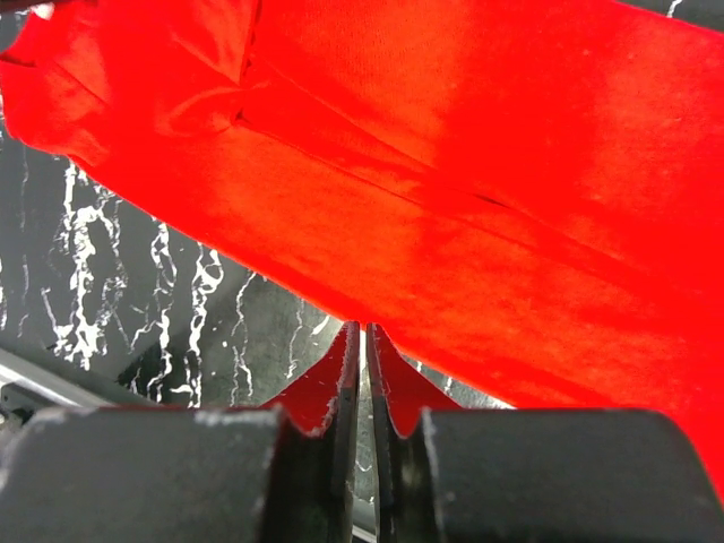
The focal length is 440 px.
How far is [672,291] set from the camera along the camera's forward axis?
239 millimetres

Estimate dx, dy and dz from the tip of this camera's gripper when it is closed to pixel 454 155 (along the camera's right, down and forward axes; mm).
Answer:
(55, -93, 121)

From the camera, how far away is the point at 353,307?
31.0 cm

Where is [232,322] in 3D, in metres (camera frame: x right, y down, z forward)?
(-0.108, 0.037, 0.356)

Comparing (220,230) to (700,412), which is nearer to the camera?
(700,412)

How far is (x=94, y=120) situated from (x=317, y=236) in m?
0.214

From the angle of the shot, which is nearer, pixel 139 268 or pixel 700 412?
pixel 700 412

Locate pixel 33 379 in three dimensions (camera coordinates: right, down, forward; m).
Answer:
(-0.349, 0.108, 0.458)

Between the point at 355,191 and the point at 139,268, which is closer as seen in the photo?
the point at 355,191

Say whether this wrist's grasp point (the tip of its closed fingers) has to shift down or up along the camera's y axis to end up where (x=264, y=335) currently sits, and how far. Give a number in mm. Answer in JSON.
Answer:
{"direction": "down", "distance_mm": 27}

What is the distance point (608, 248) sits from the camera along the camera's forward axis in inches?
9.73

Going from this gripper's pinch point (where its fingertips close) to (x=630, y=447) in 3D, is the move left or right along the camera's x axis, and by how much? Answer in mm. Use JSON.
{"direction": "right", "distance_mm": 21}

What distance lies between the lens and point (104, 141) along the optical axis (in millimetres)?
354

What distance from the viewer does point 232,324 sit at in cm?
35.6

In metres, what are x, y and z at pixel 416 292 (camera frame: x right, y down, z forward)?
(0.033, 0.011, 0.294)

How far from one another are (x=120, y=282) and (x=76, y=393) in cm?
13.8

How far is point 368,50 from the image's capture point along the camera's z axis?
0.279 m

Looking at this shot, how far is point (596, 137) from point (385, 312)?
0.164 m

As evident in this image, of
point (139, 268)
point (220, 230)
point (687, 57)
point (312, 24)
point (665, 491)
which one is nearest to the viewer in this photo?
point (665, 491)

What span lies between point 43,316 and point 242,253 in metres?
0.258

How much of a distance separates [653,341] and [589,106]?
13.6 centimetres

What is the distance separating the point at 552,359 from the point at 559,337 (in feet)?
0.049

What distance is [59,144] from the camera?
36.5cm

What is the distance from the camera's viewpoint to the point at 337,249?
0.310 metres

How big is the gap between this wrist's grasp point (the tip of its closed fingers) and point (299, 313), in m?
0.189

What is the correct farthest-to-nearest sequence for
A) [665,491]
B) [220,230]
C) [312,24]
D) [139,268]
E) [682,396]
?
[139,268]
[220,230]
[312,24]
[682,396]
[665,491]

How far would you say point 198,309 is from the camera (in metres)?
0.366
